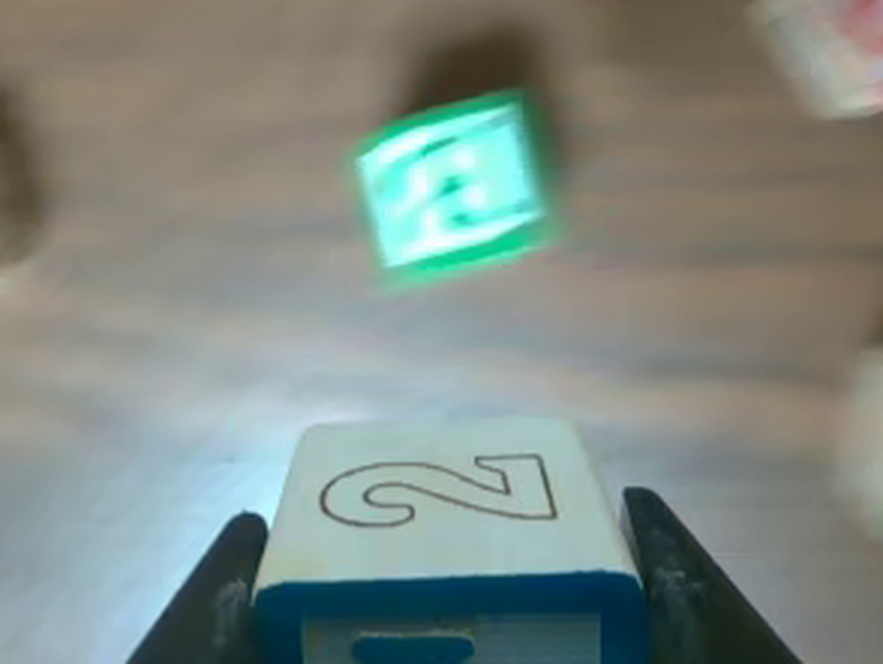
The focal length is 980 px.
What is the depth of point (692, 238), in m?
0.211
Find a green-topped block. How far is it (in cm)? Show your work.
Location: (449, 169)
Edge pixels: (368, 207), (541, 168)
Apparent size = √((541 - 368)² + (207 - 168)²) = 177 px
Real size ≈ 3.4 cm
Distance = focal length · real size / apparent size = 980 · 3.4 / 177 = 18.8 cm
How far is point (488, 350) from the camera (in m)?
0.219
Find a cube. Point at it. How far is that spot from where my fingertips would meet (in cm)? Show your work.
Where the fingertips would meet: at (414, 587), depth ≈ 9.5 cm
Cube: at (449, 599), depth ≈ 7.5 cm
Forward = object depth - fingertip depth = 7.5 - 9.5 = -2.0 cm
Right of the fingertips ≈ 0.3 cm
Down from the fingertips ≈ -0.6 cm
Total distance = √(forward² + right² + down²) = √((-2.0)² + 0.3² + (-0.6)²) = 2.1 cm
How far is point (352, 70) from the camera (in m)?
0.217
